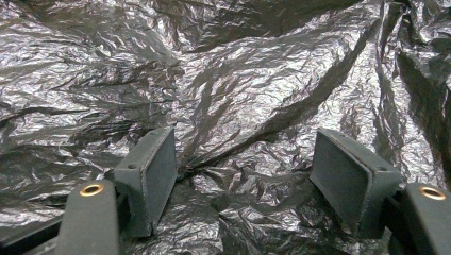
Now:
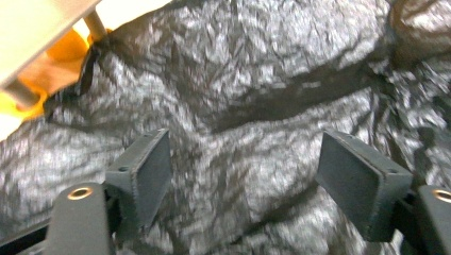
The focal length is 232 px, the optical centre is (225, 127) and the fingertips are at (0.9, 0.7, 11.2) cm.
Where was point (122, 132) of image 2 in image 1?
[85, 33]
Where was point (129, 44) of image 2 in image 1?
out of view
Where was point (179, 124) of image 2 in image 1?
[157, 39]
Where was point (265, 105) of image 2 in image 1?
[259, 15]
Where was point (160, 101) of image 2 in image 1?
[135, 12]
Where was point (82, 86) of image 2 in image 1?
out of view
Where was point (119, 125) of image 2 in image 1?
[82, 27]
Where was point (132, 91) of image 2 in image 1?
[101, 1]
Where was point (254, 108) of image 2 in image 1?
[246, 19]
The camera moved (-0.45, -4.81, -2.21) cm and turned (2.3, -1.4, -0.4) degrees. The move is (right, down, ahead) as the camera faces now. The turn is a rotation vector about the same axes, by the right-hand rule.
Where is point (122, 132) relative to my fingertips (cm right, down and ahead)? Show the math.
In image 1: (85, 33)
Lens distortion: small
With the camera's turn undone = (85, 33) rotated by (-2.3, 1.4, 0.4) degrees = (95, 44)
Disparity in y = 44 - 132 = -88 px
Pixels from centre = 44 - 127 = -83 px
Depth = (focal length * move down - pixels from centre * move ahead) / disparity = (232 * (-4.81) - (-83) * (-2.21)) / (-88) = (-1115.92 - 183.43) / (-88) = -1299.35 / (-88) = 14.8 cm
Right of the camera = (x - centre x) * depth / focal length = (122 - 225) * 14.8 / 232 = -6.6 cm
Down from the camera = (y - centre y) * depth / focal length = (132 - 127) * 14.8 / 232 = 0.3 cm
From the fingertips = (right, down, depth) - fingertips = (-6.6, 0.3, 14.8) - (0.9, 0.7, 11.2) = (-7.5, -0.4, 3.6) cm
Between the fingers? no
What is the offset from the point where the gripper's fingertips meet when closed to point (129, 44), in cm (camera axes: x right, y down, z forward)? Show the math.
In image 1: out of view, so can't triangulate
Estimated depth ≈ 17.9 cm
Right of the camera = (x - centre x) * depth / focal length = (129 - 225) * 17.9 / 232 = -7.4 cm
Down from the camera = (y - centre y) * depth / focal length = (44 - 127) * 17.9 / 232 = -6.4 cm
From the fingertips = (right, down, depth) - fingertips = (-7.4, -6.4, 17.9) - (0.9, 0.7, 11.2) = (-8.3, -7.1, 6.7) cm
Between the fingers? no
